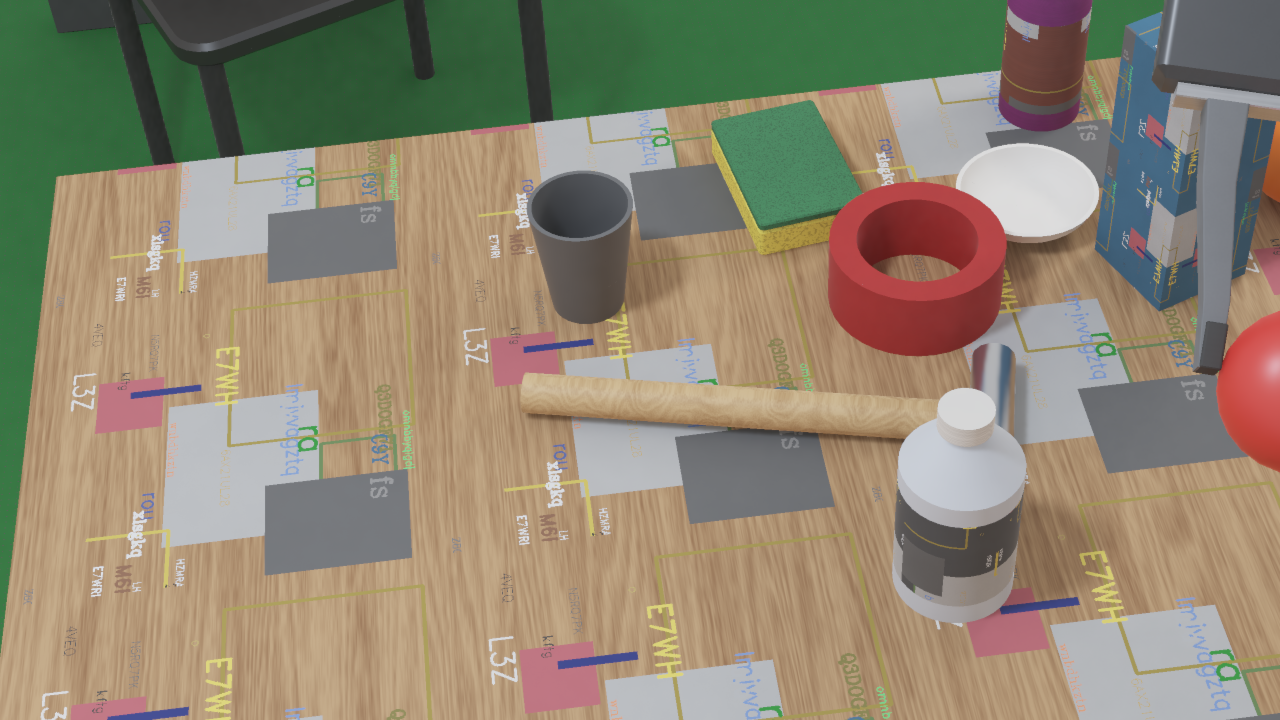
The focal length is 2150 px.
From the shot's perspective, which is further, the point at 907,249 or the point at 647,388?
the point at 907,249

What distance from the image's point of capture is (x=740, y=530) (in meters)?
1.247

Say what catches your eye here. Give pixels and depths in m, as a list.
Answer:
- hammer (765,402): 1.284 m
- bottle (958,511): 1.125 m

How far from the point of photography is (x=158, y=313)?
1400 millimetres

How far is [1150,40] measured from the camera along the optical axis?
1257mm

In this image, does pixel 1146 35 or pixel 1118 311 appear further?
pixel 1118 311

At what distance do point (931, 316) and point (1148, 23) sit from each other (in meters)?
0.216

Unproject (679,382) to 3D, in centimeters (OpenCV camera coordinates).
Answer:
(2.5, 1.4, 133.3)

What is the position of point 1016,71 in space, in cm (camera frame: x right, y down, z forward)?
(25.6, -19.6, 145.8)

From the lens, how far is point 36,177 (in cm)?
284.7

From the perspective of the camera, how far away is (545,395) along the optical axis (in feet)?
4.268

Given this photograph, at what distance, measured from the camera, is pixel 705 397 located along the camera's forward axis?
1289 mm

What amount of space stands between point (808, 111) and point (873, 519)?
34.2cm

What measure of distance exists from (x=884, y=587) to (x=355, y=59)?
193.7cm

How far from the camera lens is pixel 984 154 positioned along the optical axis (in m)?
1.434

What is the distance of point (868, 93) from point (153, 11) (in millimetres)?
1070

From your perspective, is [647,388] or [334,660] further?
[647,388]

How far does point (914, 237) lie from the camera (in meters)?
1.392
